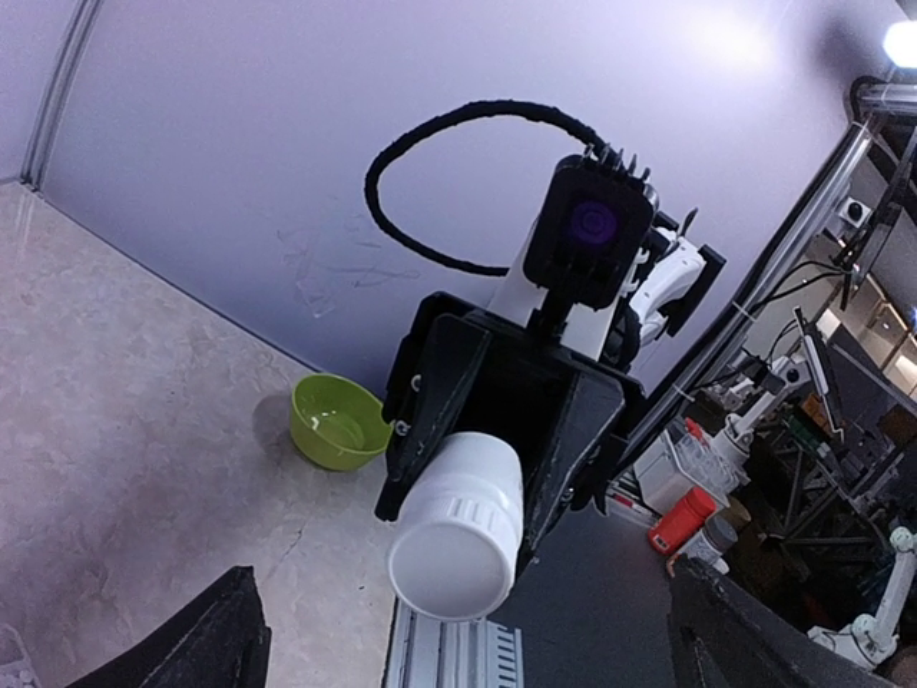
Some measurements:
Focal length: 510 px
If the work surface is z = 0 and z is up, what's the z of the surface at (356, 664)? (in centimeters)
0.0 cm
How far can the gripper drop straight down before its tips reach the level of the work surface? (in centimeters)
27.1 cm
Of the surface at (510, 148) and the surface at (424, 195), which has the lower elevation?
the surface at (424, 195)
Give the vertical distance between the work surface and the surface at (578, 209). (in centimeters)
33.9 cm
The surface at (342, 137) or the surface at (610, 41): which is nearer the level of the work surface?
the surface at (342, 137)
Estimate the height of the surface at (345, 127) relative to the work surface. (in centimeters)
26.2 cm
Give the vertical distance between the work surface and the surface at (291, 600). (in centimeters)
0.0 cm
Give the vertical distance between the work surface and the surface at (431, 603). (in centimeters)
25.7 cm
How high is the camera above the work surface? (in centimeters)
34.5 cm
